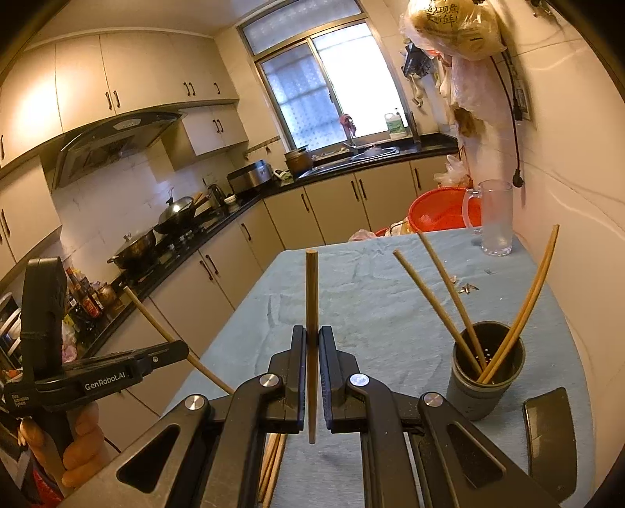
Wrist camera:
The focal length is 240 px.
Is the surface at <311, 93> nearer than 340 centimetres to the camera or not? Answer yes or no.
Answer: Yes
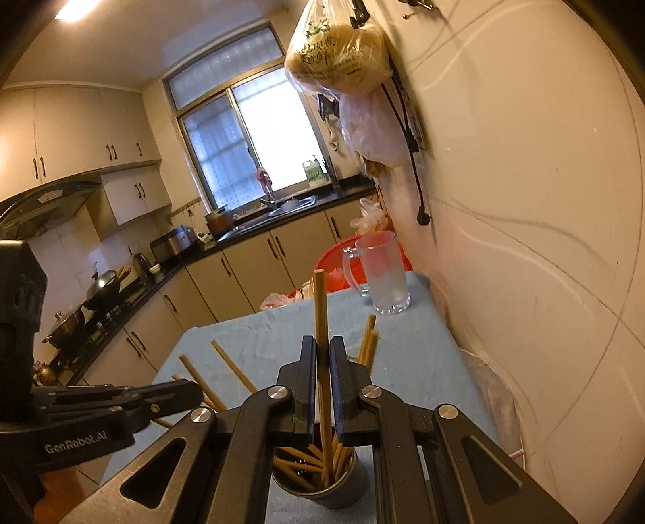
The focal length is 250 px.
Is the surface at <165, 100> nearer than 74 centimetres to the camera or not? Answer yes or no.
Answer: No
